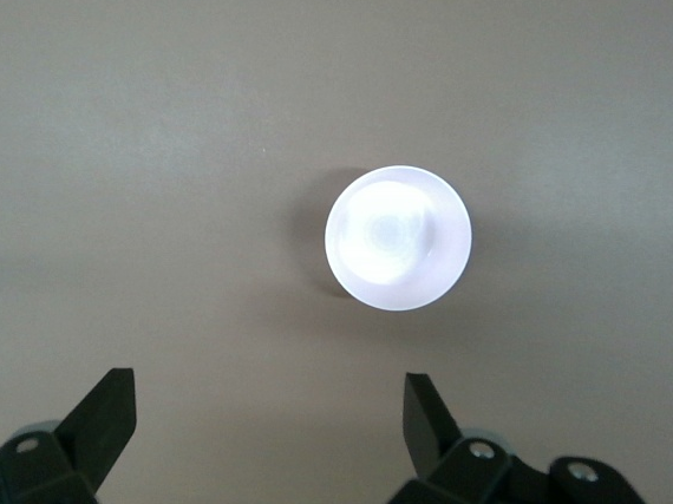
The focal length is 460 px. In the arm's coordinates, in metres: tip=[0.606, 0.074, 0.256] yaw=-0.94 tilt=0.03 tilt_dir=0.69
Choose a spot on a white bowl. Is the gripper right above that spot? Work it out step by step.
White bowl: at (398, 226)
Spot straight below the gripper: (288, 278)
Error right in the picture ≈ 0.100 m
Error up in the picture ≈ 0.047 m
Picture right, in the arm's axes = (cos(yaw), sin(yaw)) = (cos(-0.94), sin(-0.94)) = (0.590, -0.808)
Picture up, in the arm's axes = (-sin(yaw), cos(yaw)) = (0.808, 0.590)
Move = error right × picture right + error up × picture up = 0.100 × (0.590, -0.808) + 0.047 × (0.808, 0.590) = (0.097, -0.053) m
Goal = tip + move = (0.606, 0.074) + (0.097, -0.053) = (0.703, 0.021) m
Length of the move = √(0.097² + (-0.053)²) = 0.111 m
Lined up (within 0.02 m)? 0.111 ≥ 0.02, so no
